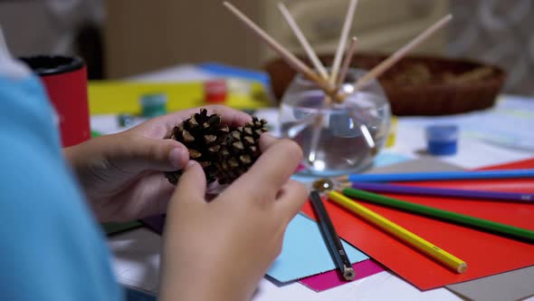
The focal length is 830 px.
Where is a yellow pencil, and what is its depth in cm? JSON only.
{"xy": [401, 233], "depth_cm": 70.6}
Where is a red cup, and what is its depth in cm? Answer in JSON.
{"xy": [65, 93], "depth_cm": 83.2}
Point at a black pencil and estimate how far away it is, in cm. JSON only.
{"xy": [331, 237], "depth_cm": 70.9}
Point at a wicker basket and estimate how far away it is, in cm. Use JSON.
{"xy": [419, 82], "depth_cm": 109.3}
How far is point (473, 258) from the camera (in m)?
0.68
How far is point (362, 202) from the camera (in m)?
0.77
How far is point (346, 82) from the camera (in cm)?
87.4
